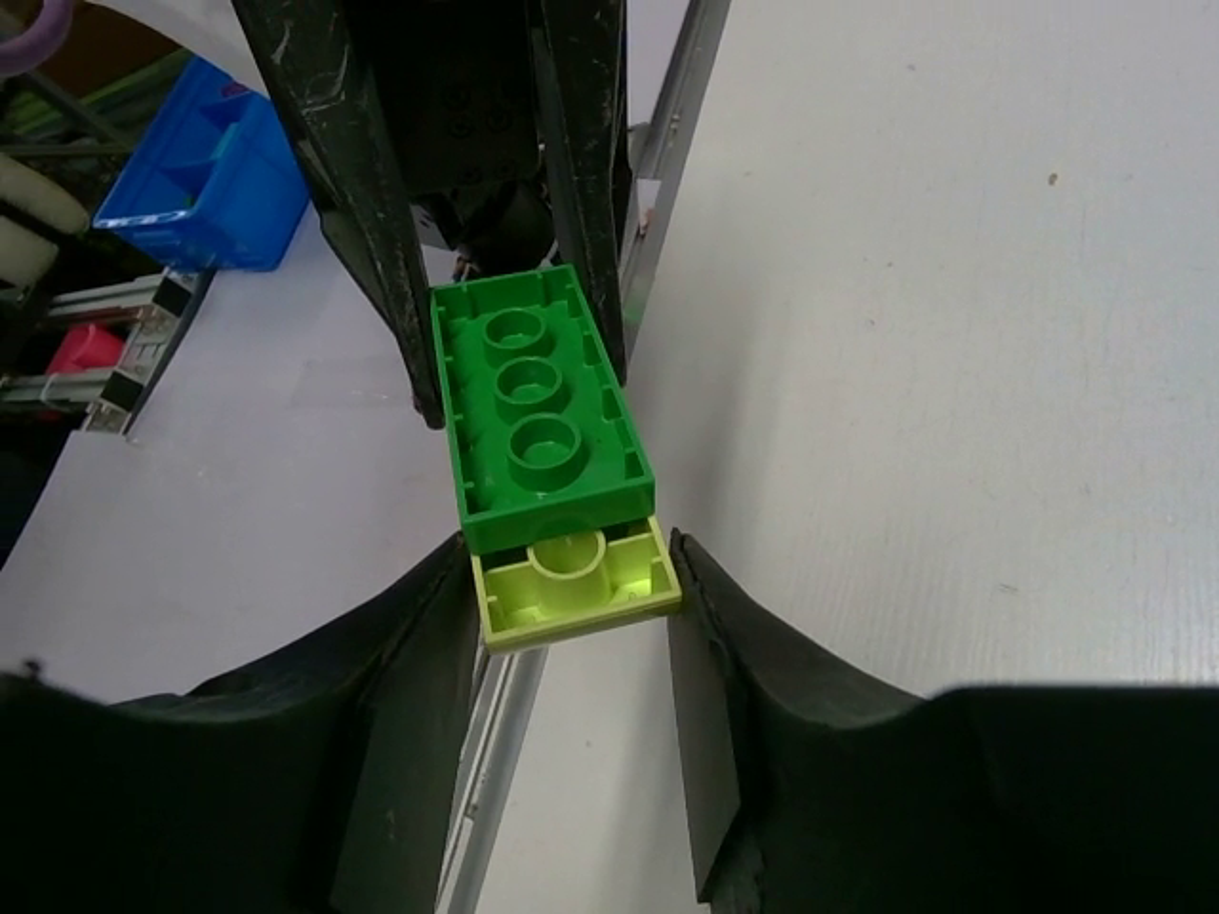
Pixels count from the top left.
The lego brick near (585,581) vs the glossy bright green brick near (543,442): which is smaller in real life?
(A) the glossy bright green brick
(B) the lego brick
(B)
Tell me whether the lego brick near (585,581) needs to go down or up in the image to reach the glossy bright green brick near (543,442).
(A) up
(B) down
(A)
